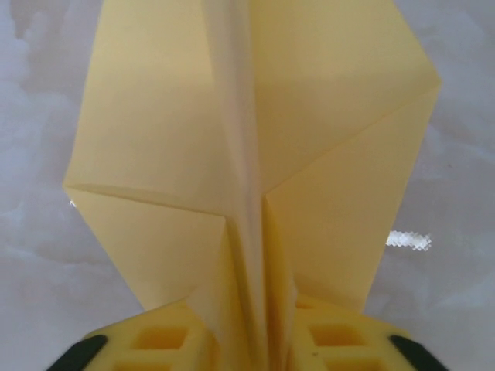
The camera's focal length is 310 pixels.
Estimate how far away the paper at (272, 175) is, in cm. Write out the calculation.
Actual size ≈ 10.3 cm
Endpoints: (77, 134), (398, 203)
Size in pixels = √((398 − 77)² + (203 − 134)²) = 328 px
Distance = focal length × actual size / size in pixels = 310 × 10.3 / 328 = 9.7 cm
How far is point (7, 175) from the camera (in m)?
0.10
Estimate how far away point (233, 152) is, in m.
0.09
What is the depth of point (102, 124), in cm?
9.4
